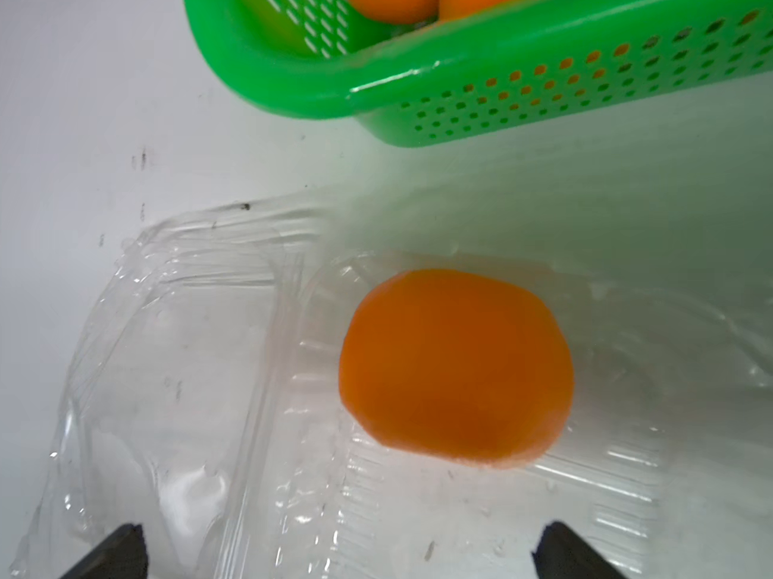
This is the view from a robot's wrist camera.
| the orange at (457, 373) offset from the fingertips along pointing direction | 31 millimetres |
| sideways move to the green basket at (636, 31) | right: 65 millimetres |
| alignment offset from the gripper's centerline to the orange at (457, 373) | right: 32 millimetres, up: 25 millimetres |
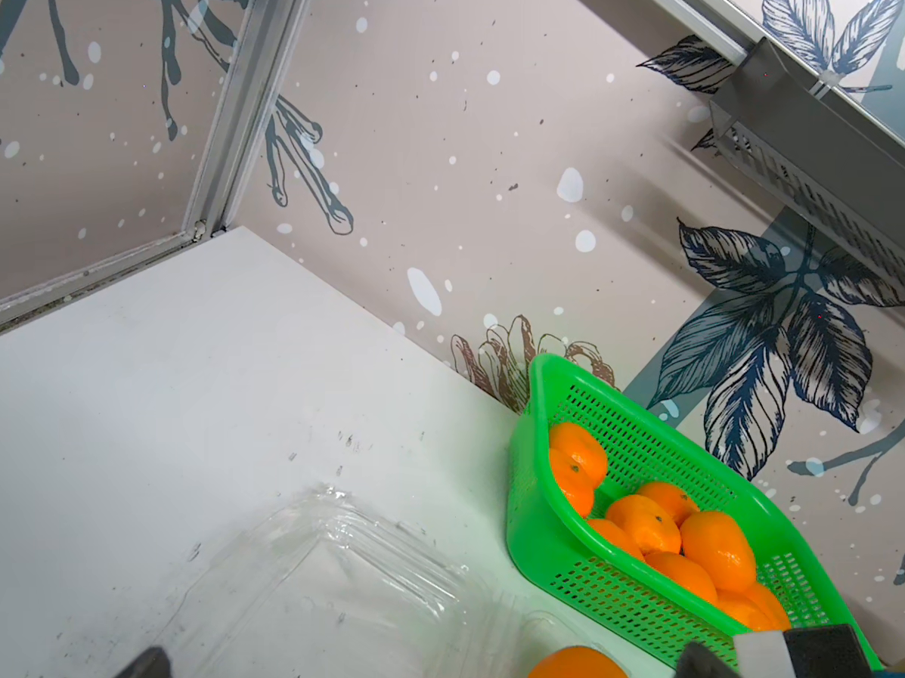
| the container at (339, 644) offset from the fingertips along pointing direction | 149 millimetres |
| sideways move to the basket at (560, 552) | right: 113 millimetres |
